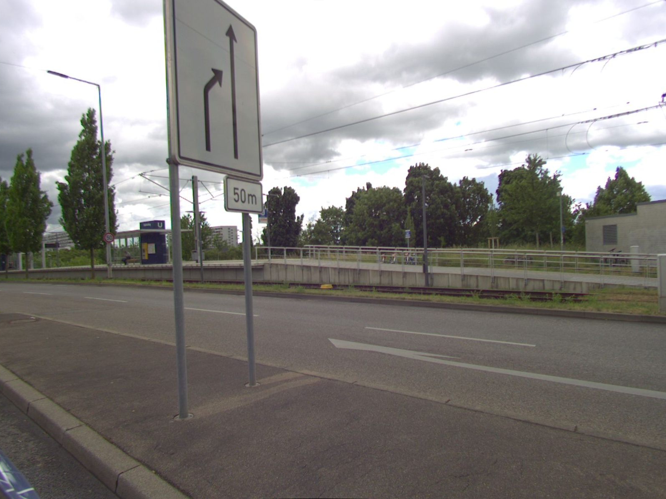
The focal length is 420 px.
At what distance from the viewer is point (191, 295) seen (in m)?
15.6

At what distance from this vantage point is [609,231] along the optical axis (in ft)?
95.5

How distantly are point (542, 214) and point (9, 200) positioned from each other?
43161 millimetres

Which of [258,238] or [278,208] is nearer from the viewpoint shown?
[278,208]

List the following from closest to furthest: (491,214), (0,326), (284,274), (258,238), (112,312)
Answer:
(0,326) < (112,312) < (284,274) < (491,214) < (258,238)

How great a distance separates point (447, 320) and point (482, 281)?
28.9ft

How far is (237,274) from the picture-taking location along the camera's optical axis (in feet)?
83.4

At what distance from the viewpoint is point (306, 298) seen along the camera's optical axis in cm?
1328

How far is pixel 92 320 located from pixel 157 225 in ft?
85.1

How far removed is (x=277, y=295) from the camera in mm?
14039

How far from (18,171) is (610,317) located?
124 ft

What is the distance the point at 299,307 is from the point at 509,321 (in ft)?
17.1

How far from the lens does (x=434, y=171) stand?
46.3m

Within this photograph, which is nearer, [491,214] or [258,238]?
[491,214]

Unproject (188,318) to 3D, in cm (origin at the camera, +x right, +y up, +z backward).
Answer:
(-346, -161, -982)

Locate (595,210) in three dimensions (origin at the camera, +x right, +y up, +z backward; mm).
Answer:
(21982, 3197, -35408)

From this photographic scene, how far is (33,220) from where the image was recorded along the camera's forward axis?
3168 centimetres

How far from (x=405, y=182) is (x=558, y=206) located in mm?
16678

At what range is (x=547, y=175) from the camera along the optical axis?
29.4 metres

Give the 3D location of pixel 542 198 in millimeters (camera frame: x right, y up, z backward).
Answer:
(17209, 4028, -34607)

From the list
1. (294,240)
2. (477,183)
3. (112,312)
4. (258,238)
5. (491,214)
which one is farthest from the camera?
(258,238)

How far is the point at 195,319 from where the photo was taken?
383 inches

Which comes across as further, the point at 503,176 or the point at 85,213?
the point at 503,176
